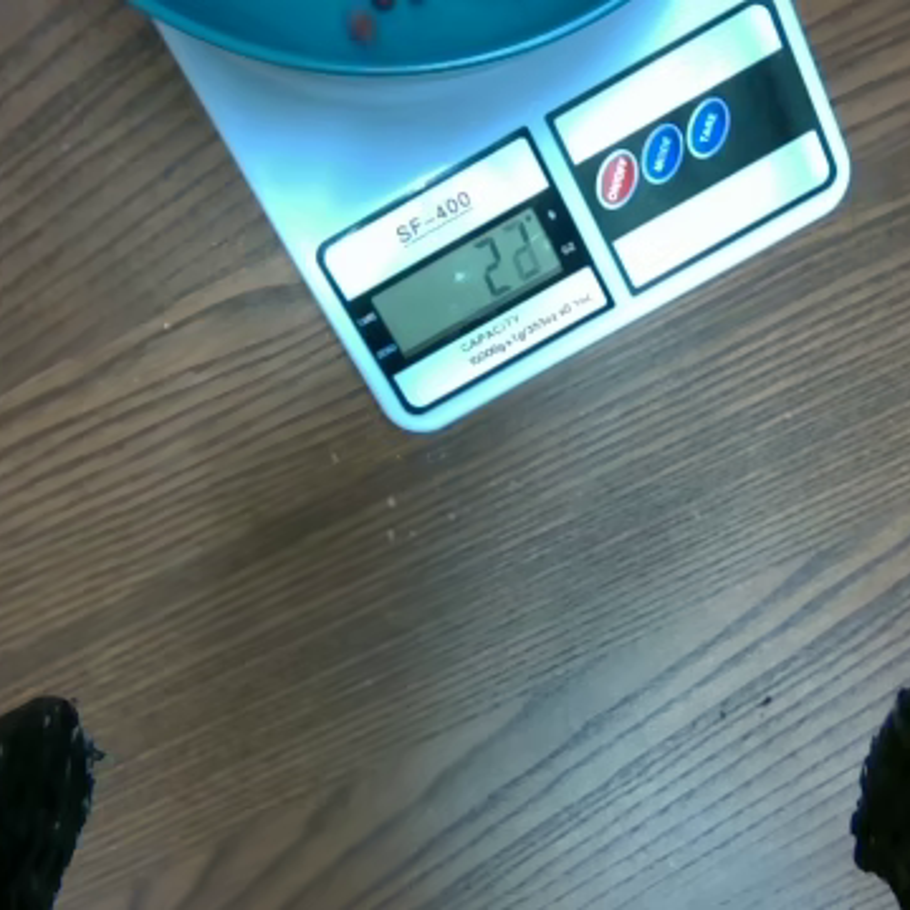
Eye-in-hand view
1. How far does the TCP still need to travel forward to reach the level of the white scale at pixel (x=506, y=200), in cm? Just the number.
16.5
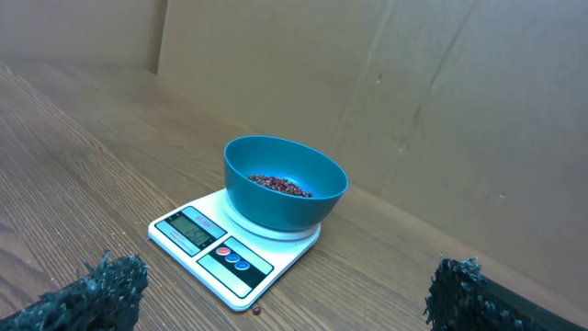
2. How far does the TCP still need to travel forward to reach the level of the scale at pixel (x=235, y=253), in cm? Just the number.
19.4
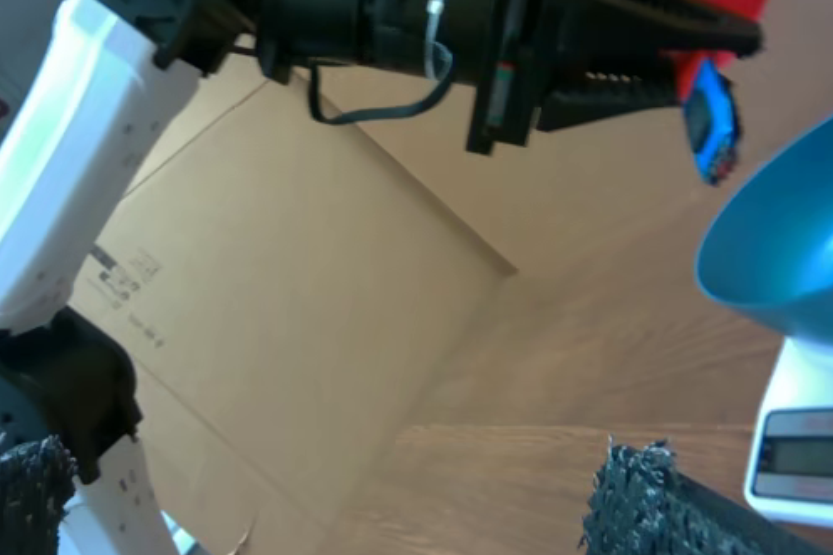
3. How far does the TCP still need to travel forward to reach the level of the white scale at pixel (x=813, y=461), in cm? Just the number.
15.5
